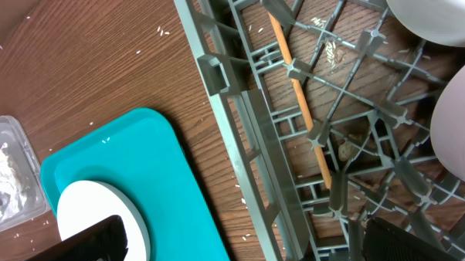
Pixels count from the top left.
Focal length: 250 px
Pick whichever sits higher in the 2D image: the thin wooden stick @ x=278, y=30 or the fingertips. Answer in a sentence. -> The thin wooden stick @ x=278, y=30 is higher in the 2D image.
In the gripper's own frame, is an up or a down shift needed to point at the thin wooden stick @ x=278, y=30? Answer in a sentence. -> The gripper should go up.
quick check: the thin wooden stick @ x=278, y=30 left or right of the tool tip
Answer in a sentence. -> That's right.
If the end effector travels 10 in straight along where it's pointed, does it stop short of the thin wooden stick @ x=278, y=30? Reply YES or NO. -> NO
